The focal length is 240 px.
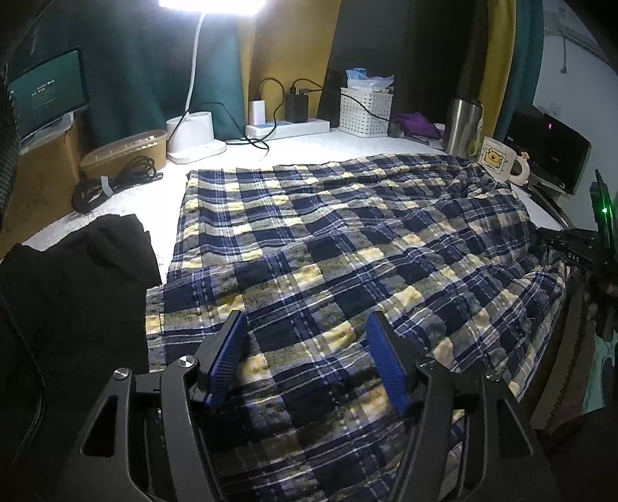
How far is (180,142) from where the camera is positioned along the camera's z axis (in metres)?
0.337

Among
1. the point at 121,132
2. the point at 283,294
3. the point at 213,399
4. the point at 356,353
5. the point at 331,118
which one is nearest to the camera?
the point at 213,399

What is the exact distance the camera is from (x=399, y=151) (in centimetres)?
42.7

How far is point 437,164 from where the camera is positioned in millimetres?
321

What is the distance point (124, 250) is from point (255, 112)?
0.396m

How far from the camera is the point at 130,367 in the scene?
3.79 inches

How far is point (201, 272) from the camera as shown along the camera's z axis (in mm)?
137

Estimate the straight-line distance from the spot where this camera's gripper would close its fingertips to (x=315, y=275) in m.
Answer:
0.026

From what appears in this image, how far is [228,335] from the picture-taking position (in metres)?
0.094

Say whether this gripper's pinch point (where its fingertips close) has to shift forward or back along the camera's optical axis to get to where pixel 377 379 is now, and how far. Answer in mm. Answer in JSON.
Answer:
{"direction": "back", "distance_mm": 32}

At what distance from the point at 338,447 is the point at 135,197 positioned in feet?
1.096

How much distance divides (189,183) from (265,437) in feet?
0.811

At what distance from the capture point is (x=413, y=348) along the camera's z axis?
0.083m

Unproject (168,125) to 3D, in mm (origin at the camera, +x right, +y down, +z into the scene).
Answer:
(-240, -228, 313)

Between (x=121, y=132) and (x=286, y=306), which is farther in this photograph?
(x=121, y=132)

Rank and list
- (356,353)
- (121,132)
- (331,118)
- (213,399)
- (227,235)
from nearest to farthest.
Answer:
1. (213,399)
2. (356,353)
3. (227,235)
4. (121,132)
5. (331,118)

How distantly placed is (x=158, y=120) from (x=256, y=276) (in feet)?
1.339

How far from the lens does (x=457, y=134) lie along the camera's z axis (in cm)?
41.3

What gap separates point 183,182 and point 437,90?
85.1 cm

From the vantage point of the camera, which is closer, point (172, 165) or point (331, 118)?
point (172, 165)

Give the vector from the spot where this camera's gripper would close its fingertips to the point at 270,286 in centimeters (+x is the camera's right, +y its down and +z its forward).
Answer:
(-2.1, -1.8, 0.2)

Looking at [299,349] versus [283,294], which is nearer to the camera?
[299,349]

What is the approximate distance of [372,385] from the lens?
9.7 cm

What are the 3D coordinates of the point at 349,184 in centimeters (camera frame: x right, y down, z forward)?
(5.1, -8.6, 27.1)

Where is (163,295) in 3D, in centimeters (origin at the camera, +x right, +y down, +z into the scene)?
(-8.7, 2.4, 12.3)

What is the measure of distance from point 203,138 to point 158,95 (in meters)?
0.134

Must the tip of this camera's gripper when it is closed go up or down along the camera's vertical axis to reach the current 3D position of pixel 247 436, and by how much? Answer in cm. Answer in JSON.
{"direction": "down", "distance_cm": 4.3}
